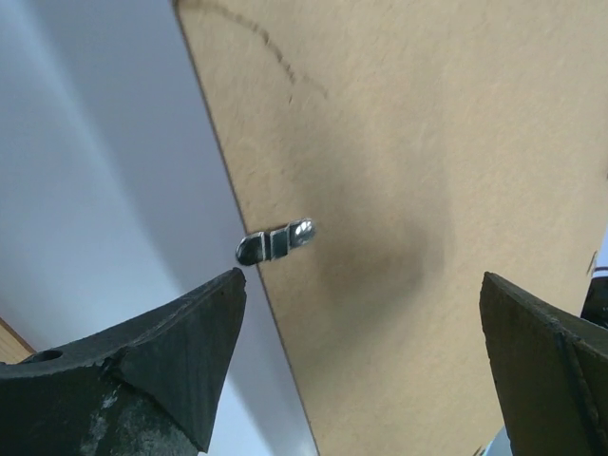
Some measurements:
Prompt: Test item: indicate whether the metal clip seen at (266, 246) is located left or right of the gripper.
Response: Left.

